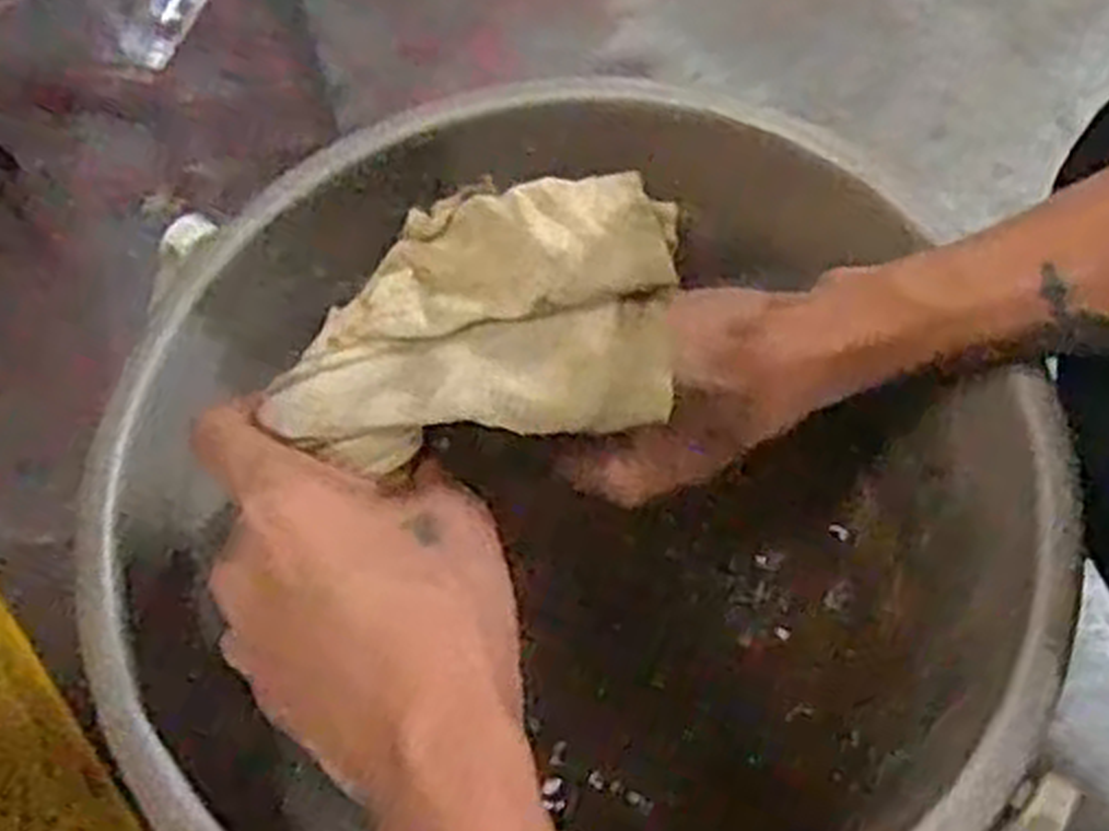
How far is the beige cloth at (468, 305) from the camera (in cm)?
34.4
